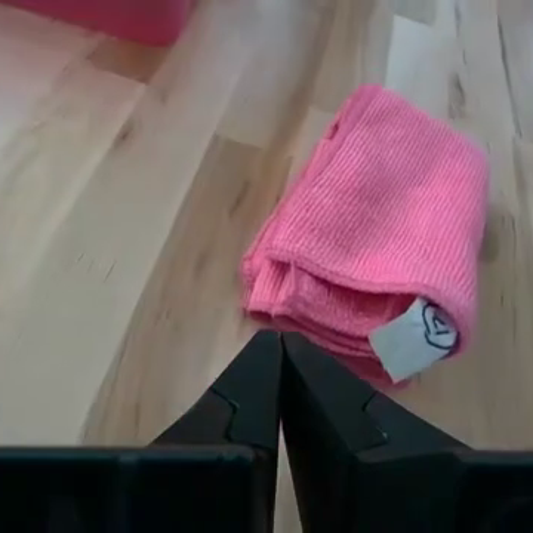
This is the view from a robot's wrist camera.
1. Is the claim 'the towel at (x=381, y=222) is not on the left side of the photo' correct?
Yes
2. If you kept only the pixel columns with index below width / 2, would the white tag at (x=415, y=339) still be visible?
No
